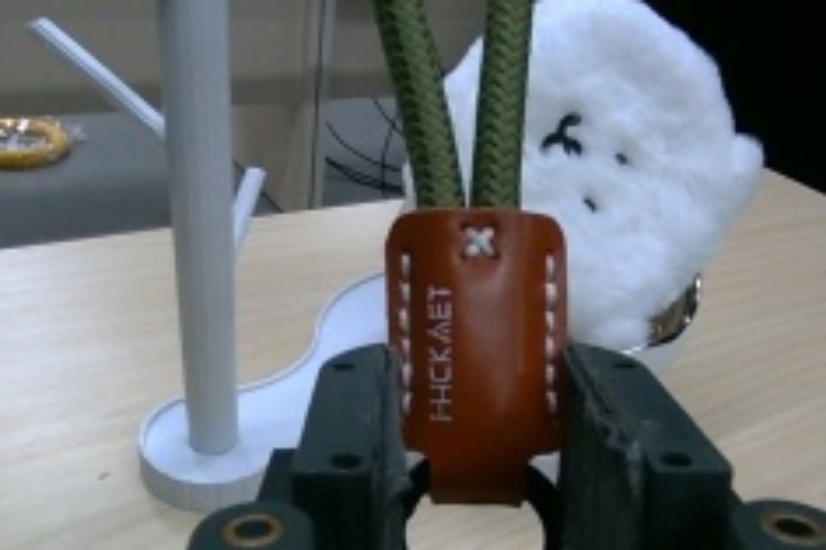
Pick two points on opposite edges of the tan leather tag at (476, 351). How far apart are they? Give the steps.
Actual size ≈ 3.4 cm
Endpoints: (476, 208), (476, 502)
Apparent size = 502 - 208 = 294 px
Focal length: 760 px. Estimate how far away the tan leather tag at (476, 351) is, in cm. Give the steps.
Distance = focal length · actual size / apparent size = 760 · 3.4 / 294 = 8.8 cm
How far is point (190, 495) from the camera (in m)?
0.290
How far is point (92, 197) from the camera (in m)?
1.939
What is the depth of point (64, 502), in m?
0.289
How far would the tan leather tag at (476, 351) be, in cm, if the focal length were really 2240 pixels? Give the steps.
Distance = focal length · actual size / apparent size = 2240 · 3.4 / 294 = 25.9 cm
